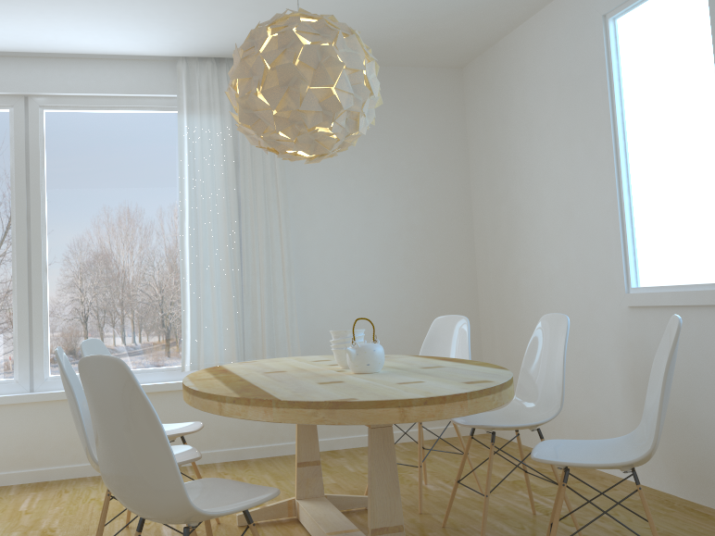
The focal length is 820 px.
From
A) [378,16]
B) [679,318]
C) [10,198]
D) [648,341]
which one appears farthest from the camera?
[10,198]

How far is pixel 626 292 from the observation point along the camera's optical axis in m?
4.14

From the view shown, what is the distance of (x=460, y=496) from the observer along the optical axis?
4159mm

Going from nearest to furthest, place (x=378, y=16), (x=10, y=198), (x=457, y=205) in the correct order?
(x=378, y=16)
(x=10, y=198)
(x=457, y=205)

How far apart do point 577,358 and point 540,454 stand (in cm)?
210

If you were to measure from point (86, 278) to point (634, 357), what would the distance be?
11.3ft

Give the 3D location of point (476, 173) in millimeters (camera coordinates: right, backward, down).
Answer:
(870, -5948, -691)

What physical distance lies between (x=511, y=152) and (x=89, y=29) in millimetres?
2752

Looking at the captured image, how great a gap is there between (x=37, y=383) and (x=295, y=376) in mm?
2746

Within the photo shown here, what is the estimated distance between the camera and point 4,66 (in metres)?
5.25

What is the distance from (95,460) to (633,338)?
268 centimetres

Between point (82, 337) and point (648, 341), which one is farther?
point (82, 337)

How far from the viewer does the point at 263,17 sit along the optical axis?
188 inches

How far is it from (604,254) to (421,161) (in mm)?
1927

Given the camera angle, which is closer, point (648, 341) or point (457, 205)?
point (648, 341)

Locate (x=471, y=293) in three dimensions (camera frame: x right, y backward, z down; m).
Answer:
(0.84, -6.01, 0.19)

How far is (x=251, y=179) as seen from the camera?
18.2 ft

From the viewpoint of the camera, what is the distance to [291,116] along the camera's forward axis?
3.15 meters

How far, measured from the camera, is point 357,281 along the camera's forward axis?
578 centimetres

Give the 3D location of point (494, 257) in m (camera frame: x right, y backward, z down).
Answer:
(0.96, -5.73, -0.07)

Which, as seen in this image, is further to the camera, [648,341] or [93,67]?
[93,67]

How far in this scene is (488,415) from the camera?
3.68 m

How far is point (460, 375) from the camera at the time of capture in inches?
112
